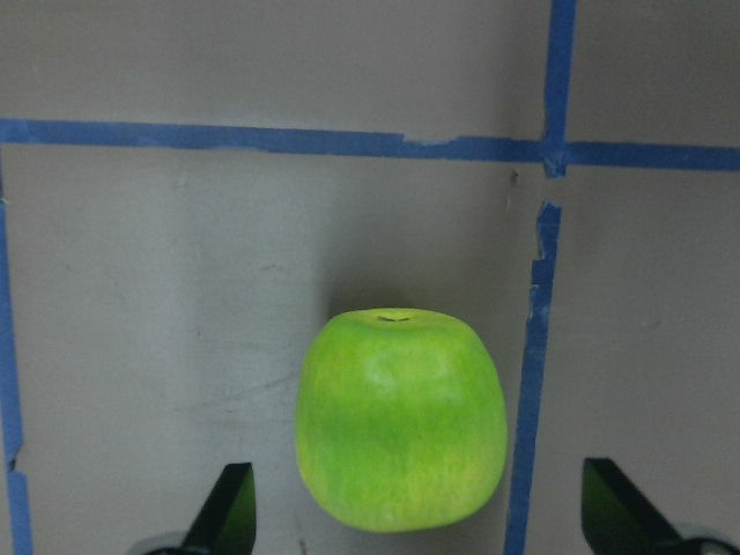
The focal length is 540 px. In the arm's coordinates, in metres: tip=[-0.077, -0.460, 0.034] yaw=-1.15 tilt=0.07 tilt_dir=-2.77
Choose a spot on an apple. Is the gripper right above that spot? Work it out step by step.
Apple: at (400, 422)
Where the gripper would land: (411, 446)
Gap right in the picture ≈ -0.003 m
Gap up in the picture ≈ 0.007 m
Picture right, in the arm's axes = (cos(yaw), sin(yaw)) = (cos(-1.15), sin(-1.15)) = (0.408, -0.913)
Picture up, in the arm's axes = (-sin(yaw), cos(yaw)) = (0.913, 0.408)
Move = gap right × picture right + gap up × picture up = -0.003 × (0.408, -0.913) + 0.007 × (0.913, 0.408) = (0.005, 0.006) m
New position = tip + move = (-0.077, -0.460) + (0.005, 0.006) = (-0.072, -0.454) m
Length of the move = √(0.005² + 0.006²) = 0.008 m
Lined up (within 0.02 m)? 0.008 < 0.02, so yes
